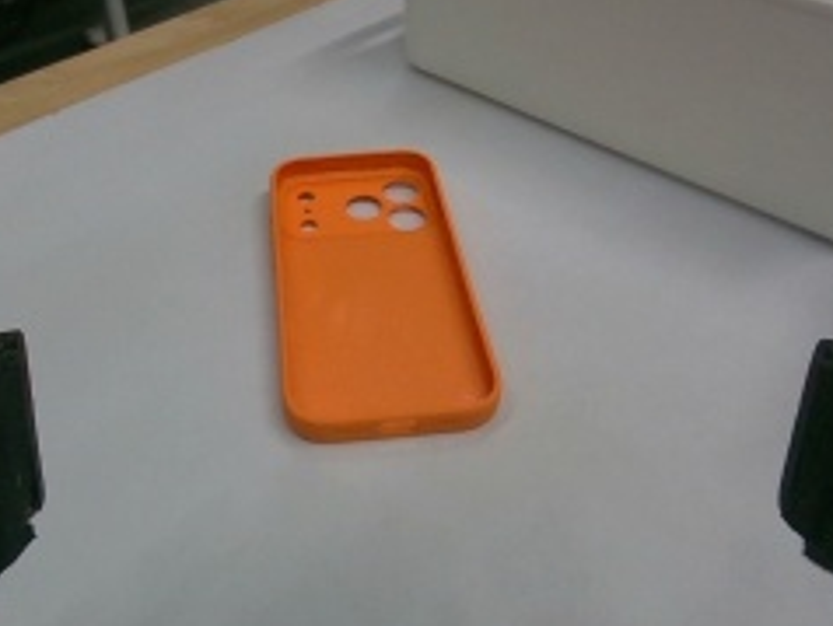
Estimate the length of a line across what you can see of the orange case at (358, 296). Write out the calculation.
Actual size ~ 7.6 cm
Edge pixels: (279, 303), (471, 287)
Size in pixels = sqrt((471 - 279)**2 + (303 - 287)**2) = 193 px
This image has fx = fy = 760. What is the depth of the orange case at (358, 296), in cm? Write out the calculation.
Depth = focal length * actual size / size in pixels = 760 * 7.6 / 193 = 29.9 cm
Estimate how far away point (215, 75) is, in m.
0.440
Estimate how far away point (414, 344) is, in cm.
28.4
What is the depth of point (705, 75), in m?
0.316
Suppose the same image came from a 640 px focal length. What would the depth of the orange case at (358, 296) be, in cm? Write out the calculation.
Depth = focal length * actual size / size in pixels = 640 * 7.6 / 193 = 25.2 cm
